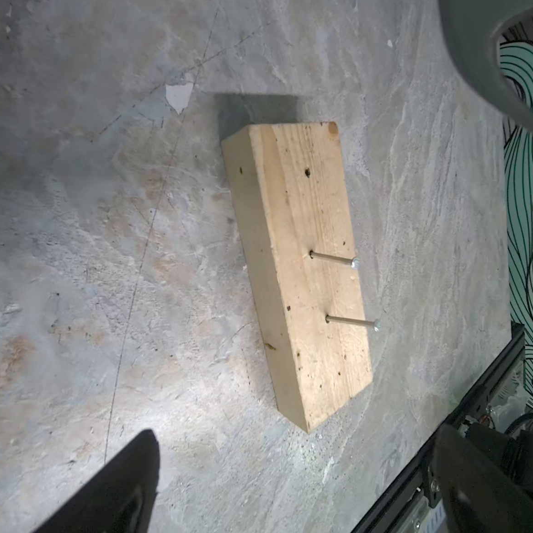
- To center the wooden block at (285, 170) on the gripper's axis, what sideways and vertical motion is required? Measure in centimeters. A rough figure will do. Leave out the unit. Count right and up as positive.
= -1, 5
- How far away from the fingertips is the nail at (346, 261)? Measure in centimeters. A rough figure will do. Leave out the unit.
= 15
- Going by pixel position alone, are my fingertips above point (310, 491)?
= yes
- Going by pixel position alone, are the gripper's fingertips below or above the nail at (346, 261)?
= below
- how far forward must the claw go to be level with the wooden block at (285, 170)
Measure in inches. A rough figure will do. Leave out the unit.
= 6
